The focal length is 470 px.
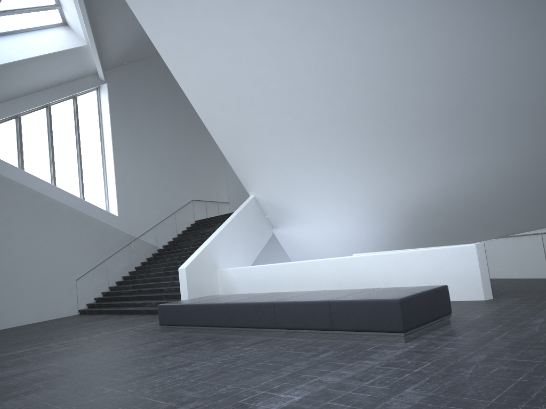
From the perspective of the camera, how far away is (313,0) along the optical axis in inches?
371

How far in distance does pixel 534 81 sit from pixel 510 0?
5.47ft

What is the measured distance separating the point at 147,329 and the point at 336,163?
22.7 ft

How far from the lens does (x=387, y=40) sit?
932cm

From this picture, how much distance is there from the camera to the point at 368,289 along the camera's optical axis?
793 centimetres

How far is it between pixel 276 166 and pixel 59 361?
374 inches

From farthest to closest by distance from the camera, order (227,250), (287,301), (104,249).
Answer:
(104,249), (227,250), (287,301)

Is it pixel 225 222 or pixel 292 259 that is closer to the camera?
pixel 225 222

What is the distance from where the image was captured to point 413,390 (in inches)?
164

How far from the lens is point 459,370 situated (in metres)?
4.60

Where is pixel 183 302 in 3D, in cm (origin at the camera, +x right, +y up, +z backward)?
(-184, -203, -974)

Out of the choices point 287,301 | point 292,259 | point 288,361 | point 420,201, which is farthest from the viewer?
point 292,259

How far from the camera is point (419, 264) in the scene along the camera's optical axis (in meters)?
9.96

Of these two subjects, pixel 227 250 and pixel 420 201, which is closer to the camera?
pixel 420 201

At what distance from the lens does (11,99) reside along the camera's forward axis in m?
16.4

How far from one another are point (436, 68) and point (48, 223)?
14068 mm

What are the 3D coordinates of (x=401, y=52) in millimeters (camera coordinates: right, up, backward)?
(2554, 3020, -9380)

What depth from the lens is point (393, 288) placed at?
7.60 meters

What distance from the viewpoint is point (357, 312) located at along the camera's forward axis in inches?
259

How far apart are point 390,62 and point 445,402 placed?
24.8 feet

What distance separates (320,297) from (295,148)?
7.40 meters

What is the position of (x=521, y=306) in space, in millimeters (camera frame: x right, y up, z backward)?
(4126, -1698, -7861)
